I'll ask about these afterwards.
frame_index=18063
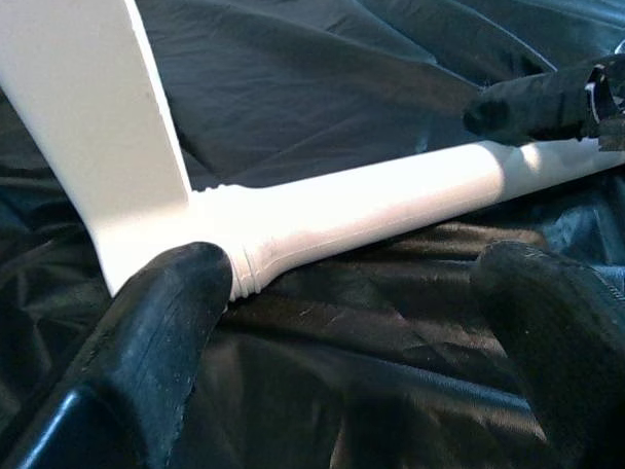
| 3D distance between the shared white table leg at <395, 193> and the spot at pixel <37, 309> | 162 mm |
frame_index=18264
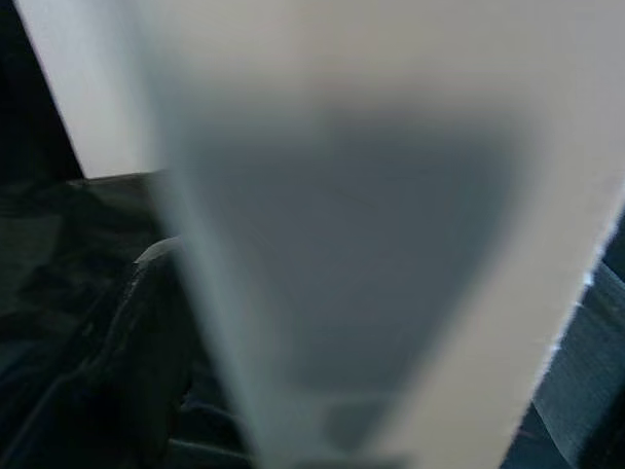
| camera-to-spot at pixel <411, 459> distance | 76 mm |
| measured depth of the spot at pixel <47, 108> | 474 mm |
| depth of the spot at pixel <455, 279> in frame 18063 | 183 mm |
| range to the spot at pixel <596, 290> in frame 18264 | 65 mm |
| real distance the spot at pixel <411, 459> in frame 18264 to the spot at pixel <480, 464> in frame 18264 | 13 mm |
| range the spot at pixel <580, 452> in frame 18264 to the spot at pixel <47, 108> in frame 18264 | 559 mm |
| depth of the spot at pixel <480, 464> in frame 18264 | 76 mm |
